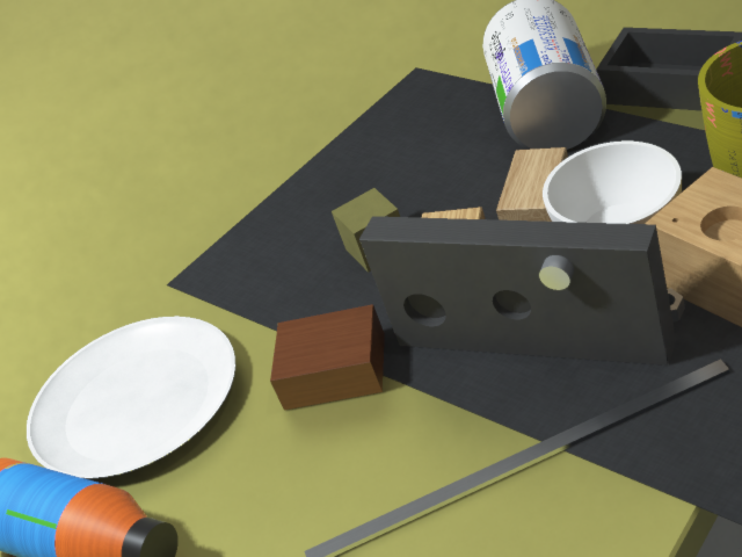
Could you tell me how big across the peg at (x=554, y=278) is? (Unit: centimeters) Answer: 1.8
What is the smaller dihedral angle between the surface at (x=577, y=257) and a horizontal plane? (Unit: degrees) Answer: 90
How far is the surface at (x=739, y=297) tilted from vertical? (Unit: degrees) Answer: 0
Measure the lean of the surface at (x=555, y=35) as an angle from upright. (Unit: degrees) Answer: 66
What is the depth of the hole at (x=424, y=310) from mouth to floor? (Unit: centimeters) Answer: 0.8
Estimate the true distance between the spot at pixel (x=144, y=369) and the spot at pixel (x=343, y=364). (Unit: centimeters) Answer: 16.2
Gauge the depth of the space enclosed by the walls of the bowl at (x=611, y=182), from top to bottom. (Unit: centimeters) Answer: 3.8
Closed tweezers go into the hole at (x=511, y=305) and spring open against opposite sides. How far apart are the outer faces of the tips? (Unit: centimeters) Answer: 2.4
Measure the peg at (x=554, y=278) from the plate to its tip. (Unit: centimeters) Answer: 0.9
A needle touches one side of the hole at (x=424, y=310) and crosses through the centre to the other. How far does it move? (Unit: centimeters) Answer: 2.7
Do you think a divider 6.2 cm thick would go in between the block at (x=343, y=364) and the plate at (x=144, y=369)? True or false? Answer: False
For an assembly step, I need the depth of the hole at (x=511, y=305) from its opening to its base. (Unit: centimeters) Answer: 0.6
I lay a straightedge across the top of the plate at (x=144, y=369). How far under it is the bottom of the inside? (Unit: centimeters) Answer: 1.0
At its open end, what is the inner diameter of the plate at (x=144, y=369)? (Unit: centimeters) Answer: 13.5
